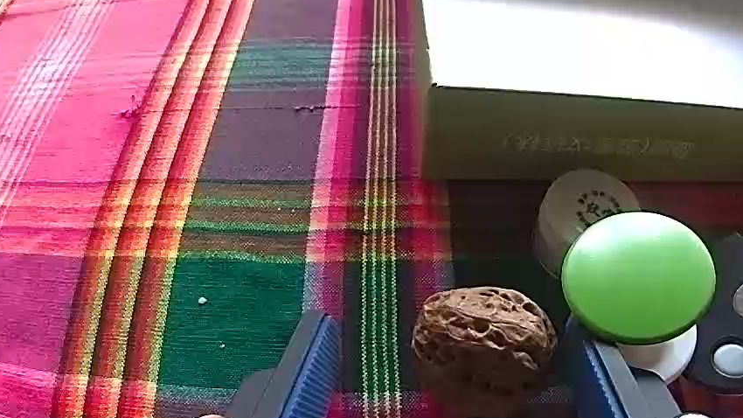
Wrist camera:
### If you walked around to the far side and faced the camera, would the brown walnut be on your right or left relative to the green-topped knob?
right

### Is a left pan the correct fix for the green-topped knob being off-centre?
no

### In a selfie-style mirrored version of this photo, is the open green box at x=670, y=126 on the left side?
yes

### With col = int(2 * x / width), which index would the brown walnut get, column 0 or column 1?
column 1

